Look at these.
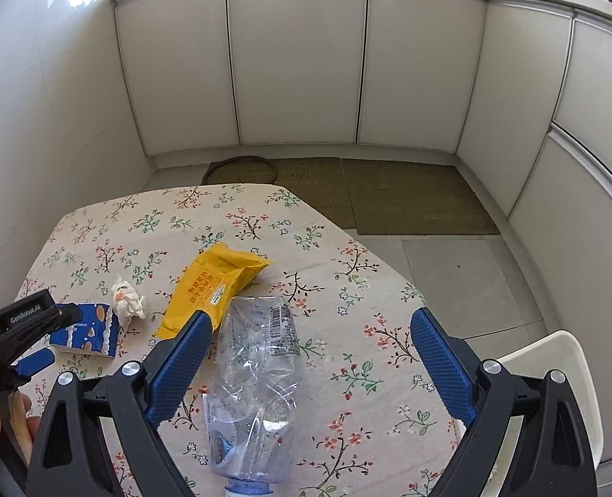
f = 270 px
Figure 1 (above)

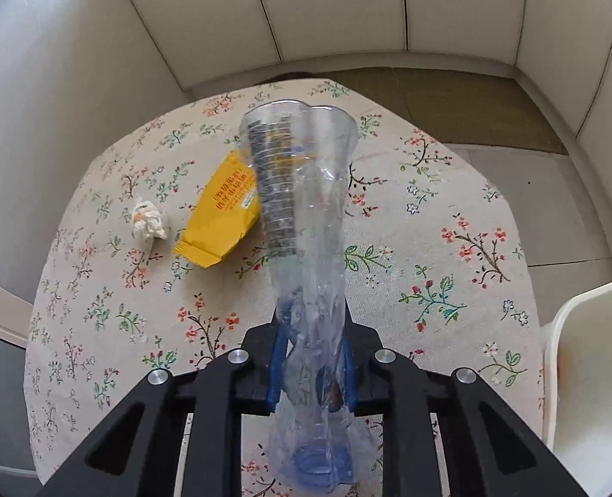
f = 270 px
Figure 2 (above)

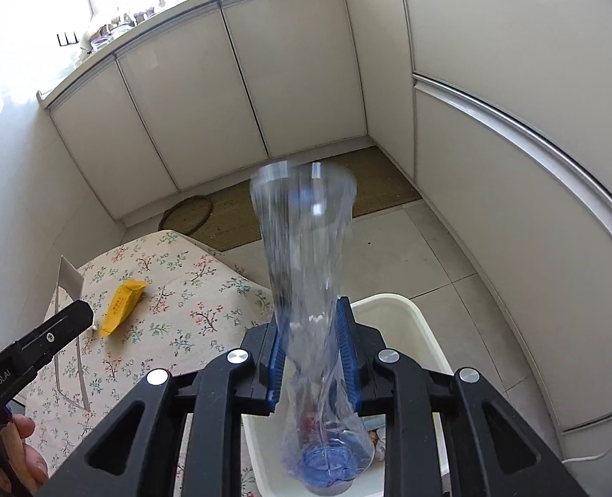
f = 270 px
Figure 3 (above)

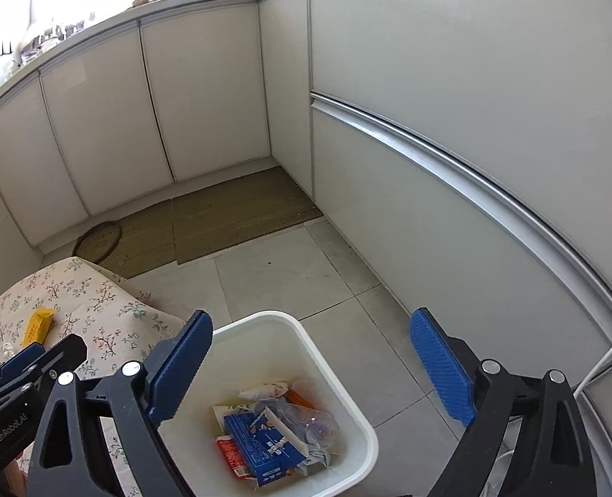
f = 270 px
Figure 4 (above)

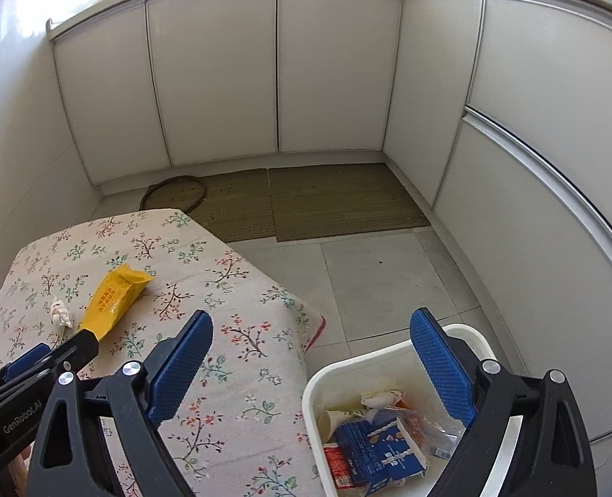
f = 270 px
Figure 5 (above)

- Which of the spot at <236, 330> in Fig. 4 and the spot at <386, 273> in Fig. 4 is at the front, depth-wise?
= spot at <236, 330> in Fig. 4
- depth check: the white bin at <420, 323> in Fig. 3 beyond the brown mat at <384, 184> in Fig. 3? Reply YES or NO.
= NO
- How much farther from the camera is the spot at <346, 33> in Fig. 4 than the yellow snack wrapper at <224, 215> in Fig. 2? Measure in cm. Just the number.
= 15.7
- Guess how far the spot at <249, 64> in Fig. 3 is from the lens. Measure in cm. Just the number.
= 71.2
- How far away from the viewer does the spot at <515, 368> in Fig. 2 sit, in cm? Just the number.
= 11.3
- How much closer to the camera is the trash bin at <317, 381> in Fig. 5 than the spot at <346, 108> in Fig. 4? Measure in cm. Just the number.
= 21.2
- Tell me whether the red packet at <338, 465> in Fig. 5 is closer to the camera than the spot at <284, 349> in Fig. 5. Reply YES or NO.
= NO
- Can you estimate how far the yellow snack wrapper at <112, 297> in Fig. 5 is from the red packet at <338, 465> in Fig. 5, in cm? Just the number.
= 40.3
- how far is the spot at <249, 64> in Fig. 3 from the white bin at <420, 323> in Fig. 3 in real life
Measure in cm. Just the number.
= 88.0
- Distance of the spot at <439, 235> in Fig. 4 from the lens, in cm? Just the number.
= 35.1
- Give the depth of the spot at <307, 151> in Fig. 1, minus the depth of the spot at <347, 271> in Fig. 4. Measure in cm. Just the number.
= 21.3
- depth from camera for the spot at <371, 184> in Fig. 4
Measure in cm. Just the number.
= 47.5
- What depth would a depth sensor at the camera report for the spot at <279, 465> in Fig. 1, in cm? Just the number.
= 15.5
